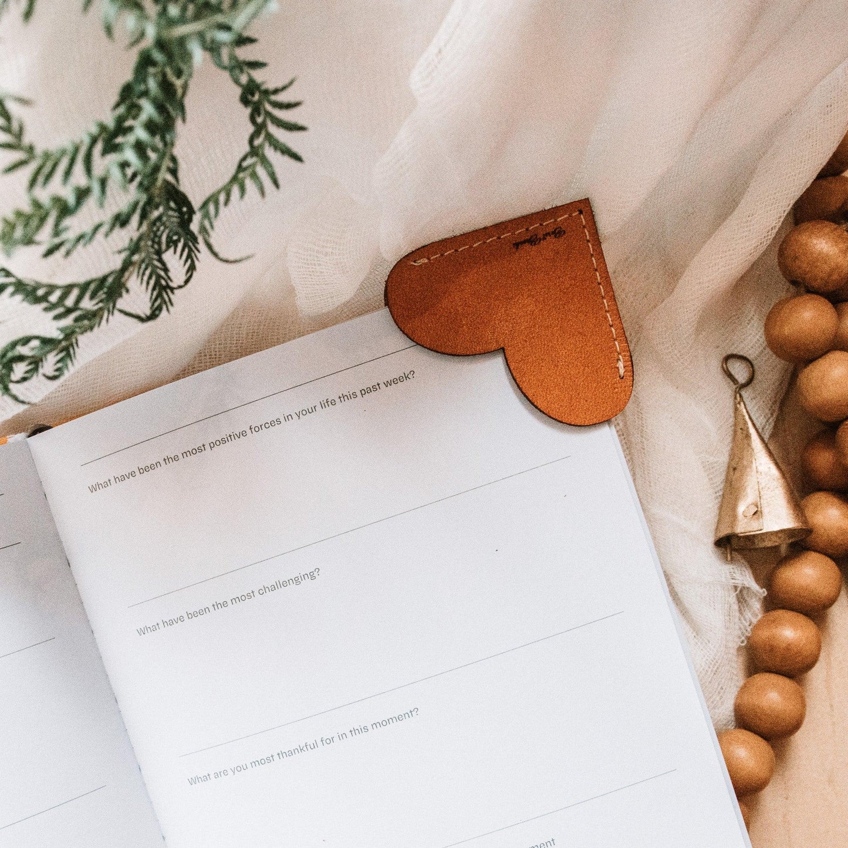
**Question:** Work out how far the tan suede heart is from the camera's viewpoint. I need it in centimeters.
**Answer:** About 29 cm

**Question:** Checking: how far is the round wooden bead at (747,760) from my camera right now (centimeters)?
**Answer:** About 30 cm

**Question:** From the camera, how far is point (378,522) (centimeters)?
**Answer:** About 30 cm

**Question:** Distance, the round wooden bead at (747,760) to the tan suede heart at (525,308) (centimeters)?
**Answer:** About 12 cm

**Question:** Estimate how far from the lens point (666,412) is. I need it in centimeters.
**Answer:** About 31 cm

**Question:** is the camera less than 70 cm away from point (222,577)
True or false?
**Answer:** True

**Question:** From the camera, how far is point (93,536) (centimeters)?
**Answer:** About 30 cm

